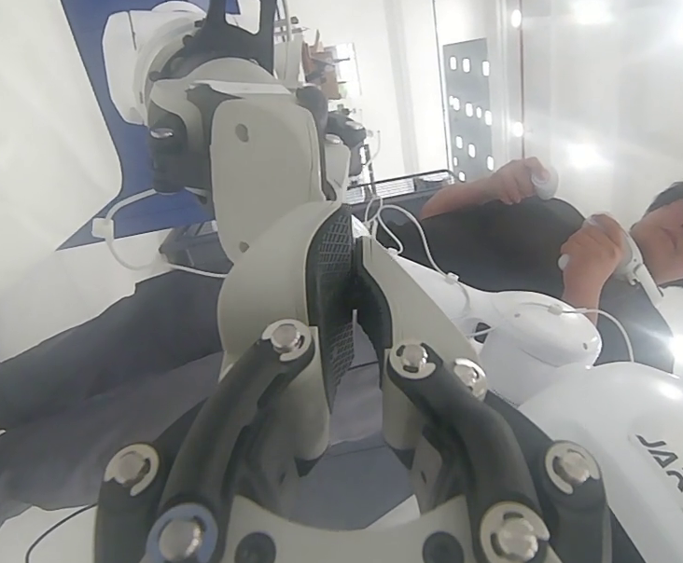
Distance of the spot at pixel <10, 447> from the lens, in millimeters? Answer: 916 mm
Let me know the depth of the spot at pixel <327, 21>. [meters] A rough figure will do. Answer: 6.58 m
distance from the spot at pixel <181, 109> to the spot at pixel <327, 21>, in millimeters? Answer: 7522 mm
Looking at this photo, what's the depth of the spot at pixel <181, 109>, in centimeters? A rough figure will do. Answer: 17 cm
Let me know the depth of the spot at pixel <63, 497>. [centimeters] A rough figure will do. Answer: 89 cm
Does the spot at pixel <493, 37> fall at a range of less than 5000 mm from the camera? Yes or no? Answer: no
